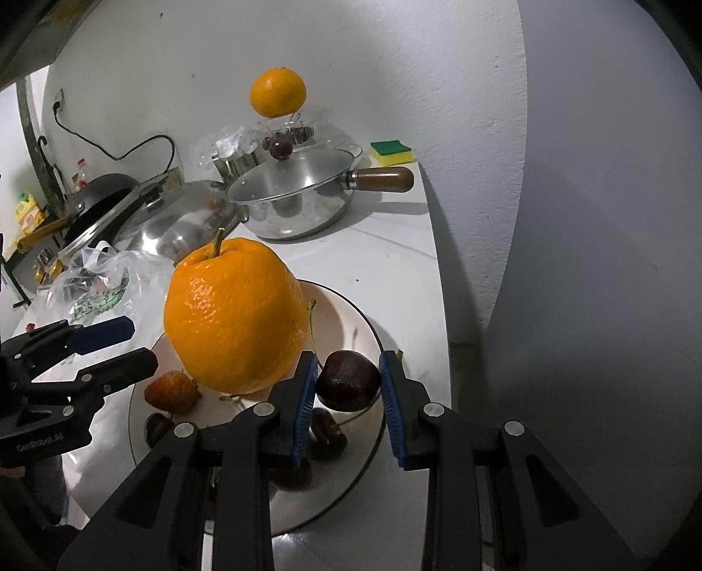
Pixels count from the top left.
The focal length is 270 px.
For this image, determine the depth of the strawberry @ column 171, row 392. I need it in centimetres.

14 cm

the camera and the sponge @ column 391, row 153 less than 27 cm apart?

no

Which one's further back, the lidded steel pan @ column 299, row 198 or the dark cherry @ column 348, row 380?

the lidded steel pan

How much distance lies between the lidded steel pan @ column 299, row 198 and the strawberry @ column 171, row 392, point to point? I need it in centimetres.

21 cm

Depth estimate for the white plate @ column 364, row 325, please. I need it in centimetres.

16 cm

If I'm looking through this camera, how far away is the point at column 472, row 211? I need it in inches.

23 in

